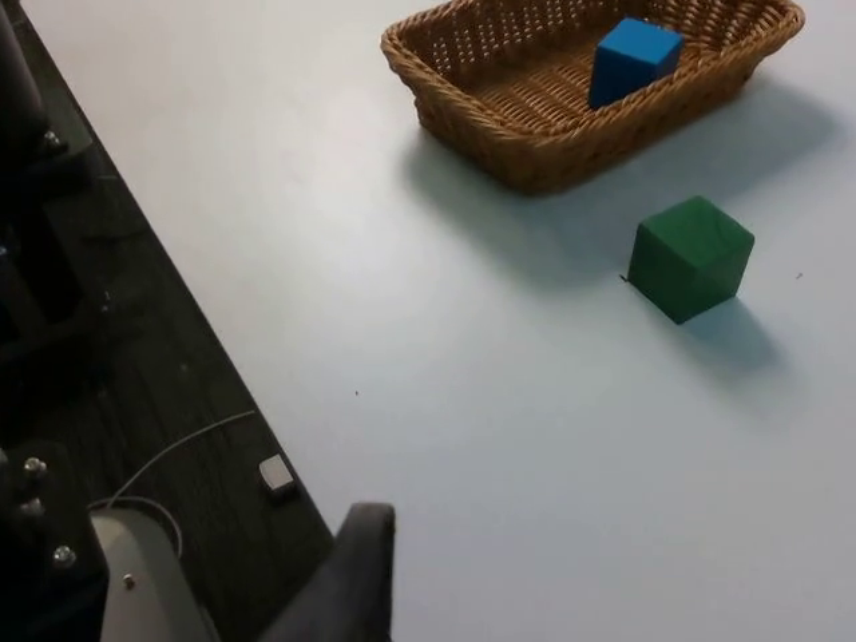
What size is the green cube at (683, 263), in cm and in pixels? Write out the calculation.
Physical size: about 6.8 cm
Edge pixels: (652, 300), (727, 215)
Size in the image = sqrt((727 - 652)^2 + (300 - 215)^2) = 113 px
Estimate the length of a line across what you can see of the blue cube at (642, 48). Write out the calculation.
Physical size: about 6.6 cm
Edge pixels: (593, 74), (674, 32)
Size in the image = sqrt((674 - 593)^2 + (74 - 32)^2) = 91 px
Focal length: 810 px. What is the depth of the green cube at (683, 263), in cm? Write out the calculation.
Depth = focal length * physical size / size in the image = 810 * 6.8 / 113 = 48.7 cm
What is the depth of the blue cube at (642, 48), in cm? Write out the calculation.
Depth = focal length * physical size / size in the image = 810 * 6.6 / 91 = 58.7 cm
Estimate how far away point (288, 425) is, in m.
0.474
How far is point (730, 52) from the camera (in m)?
0.599
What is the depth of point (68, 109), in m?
0.572
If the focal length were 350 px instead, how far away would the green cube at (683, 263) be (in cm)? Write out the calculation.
Depth = focal length * physical size / size in the image = 350 * 6.8 / 113 = 21.1 cm
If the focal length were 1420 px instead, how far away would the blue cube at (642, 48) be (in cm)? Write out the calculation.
Depth = focal length * physical size / size in the image = 1420 * 6.6 / 91 = 103.0 cm
